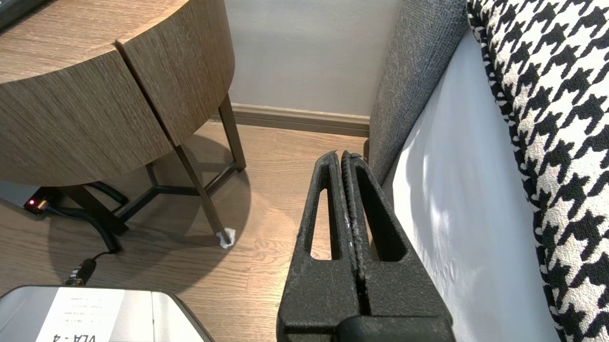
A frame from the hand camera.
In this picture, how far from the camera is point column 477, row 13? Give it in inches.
11.9 inches.
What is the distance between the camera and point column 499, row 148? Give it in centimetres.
27.3 centimetres.
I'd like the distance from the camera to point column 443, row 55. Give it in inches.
14.9 inches.
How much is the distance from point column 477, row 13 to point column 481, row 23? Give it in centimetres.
1.4 centimetres.
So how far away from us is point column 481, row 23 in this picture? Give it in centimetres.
29.6 centimetres.
